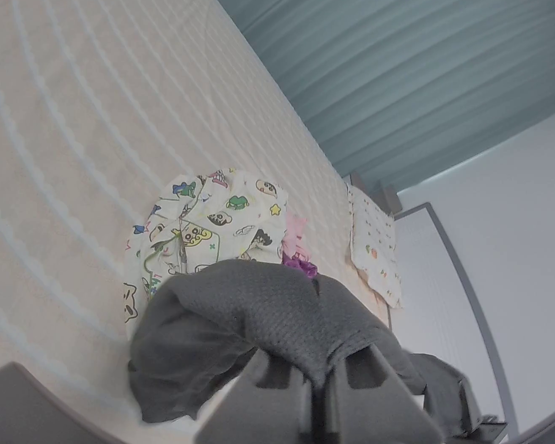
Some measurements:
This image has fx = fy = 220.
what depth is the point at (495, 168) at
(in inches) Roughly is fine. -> 41
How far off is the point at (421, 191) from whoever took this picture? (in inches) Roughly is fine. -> 58
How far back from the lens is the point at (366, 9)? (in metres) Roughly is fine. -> 0.89
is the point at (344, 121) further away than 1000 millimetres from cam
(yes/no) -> yes
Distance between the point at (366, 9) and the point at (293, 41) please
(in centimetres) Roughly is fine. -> 53
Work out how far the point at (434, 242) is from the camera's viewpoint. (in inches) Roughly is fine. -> 43
